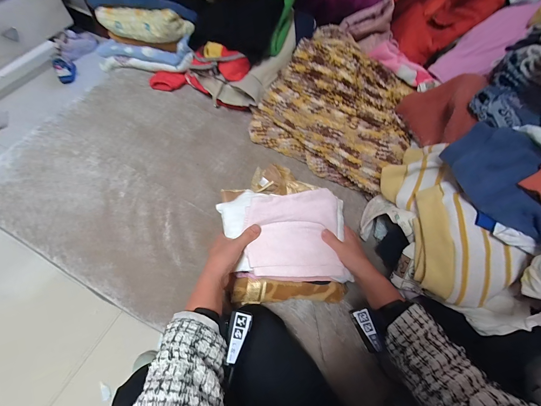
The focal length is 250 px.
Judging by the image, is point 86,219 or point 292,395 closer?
point 292,395

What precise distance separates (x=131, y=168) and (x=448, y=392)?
72.2cm

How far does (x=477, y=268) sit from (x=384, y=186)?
0.197m

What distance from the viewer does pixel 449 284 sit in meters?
0.370

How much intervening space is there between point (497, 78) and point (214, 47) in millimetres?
583

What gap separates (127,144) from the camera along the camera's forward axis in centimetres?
64.0

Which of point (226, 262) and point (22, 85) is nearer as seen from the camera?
point (226, 262)

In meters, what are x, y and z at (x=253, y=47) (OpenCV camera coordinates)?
(-0.041, -0.380, 0.603)

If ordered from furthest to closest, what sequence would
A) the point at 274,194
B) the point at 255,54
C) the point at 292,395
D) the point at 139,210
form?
1. the point at 255,54
2. the point at 139,210
3. the point at 274,194
4. the point at 292,395

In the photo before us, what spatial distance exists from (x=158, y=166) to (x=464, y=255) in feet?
2.099

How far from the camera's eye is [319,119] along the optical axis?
56.5 cm

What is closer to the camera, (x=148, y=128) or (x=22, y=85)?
(x=148, y=128)

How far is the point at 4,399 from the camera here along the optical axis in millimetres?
741

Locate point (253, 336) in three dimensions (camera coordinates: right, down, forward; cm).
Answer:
(-2.8, 22.5, 41.7)

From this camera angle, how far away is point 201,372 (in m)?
0.287

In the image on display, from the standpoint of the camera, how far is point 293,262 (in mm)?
443

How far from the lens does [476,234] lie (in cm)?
36.3

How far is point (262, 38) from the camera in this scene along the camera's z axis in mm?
586

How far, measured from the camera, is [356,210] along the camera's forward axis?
23.76 inches

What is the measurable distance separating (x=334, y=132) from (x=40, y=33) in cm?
150.0

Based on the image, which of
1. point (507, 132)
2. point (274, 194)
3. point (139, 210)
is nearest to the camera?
point (507, 132)

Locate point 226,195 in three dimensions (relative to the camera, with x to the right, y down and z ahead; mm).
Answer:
(-97, -16, 549)

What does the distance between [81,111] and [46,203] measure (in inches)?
10.96
